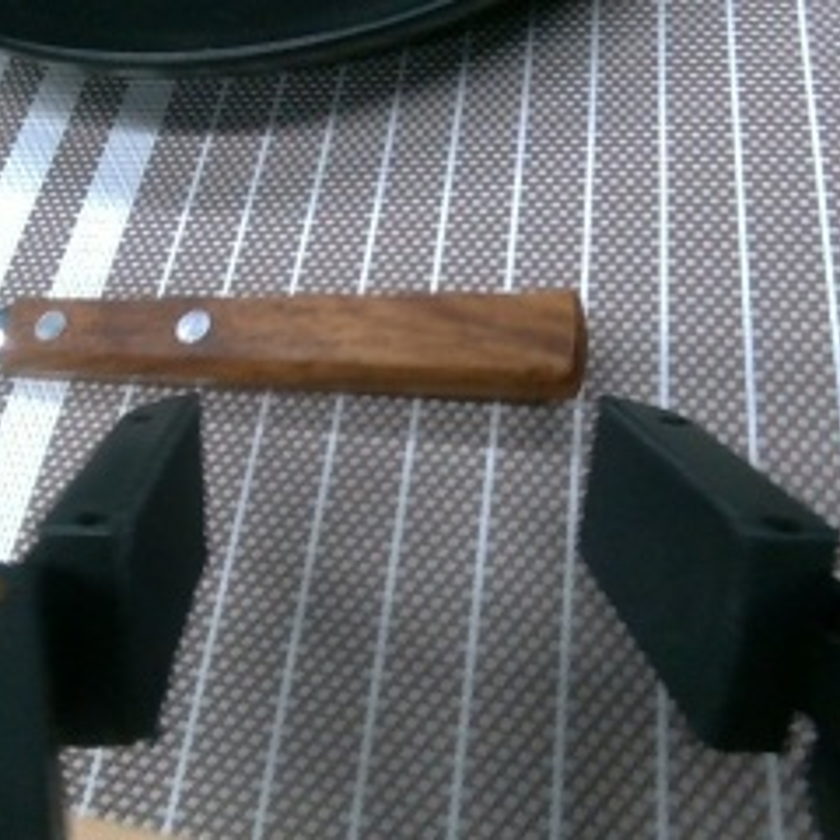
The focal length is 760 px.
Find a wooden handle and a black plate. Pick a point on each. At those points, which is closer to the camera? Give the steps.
Wooden handle: pixel (421, 344), depth ≈ 11.5 cm
Black plate: pixel (127, 36), depth ≈ 14.8 cm
Depths: 11.5 < 14.8
Closer: wooden handle
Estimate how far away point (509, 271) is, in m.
0.133
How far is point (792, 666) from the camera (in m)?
0.069
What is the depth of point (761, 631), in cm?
6.8
